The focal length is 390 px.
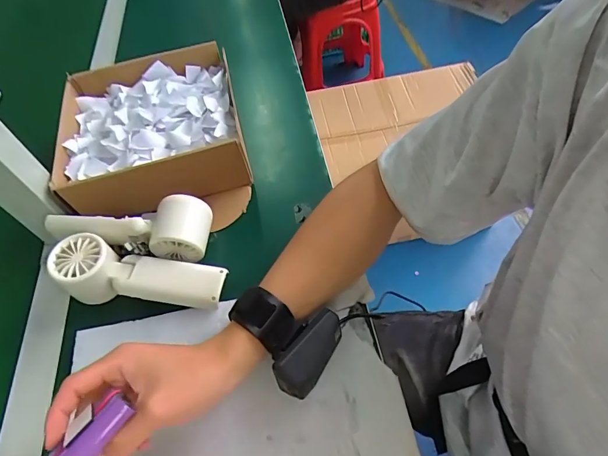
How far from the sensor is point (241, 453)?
0.305 metres

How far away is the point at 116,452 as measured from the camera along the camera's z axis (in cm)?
25.7

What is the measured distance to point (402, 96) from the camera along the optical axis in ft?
3.801

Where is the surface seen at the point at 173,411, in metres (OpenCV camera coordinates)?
(-0.087, 0.123, 0.261)

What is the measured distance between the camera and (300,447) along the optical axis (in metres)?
0.305

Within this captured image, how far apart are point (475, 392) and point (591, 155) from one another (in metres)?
0.307

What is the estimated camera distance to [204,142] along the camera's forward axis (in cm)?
43.2

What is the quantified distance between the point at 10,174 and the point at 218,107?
22.0cm

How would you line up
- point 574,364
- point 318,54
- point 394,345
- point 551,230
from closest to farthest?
point 574,364 < point 551,230 < point 394,345 < point 318,54

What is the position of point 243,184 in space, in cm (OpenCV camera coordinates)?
(-7.2, -5.1, 46.0)

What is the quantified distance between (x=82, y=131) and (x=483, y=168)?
1.474 ft

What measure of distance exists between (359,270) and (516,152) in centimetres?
16.4

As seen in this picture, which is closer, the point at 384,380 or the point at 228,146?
the point at 384,380

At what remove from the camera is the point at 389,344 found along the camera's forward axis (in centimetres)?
56.2

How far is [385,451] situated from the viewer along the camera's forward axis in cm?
29.7

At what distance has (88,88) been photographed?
20.21 inches

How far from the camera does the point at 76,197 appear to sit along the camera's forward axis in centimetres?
40.9

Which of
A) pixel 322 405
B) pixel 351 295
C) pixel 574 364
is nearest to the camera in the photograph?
pixel 574 364

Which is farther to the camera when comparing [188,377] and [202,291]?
[202,291]

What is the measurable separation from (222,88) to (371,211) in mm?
267

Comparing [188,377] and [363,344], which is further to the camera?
[363,344]

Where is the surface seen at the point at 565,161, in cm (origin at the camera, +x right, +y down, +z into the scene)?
(16.6, -4.2, 24.8)

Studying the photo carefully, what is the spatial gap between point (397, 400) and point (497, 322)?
109mm
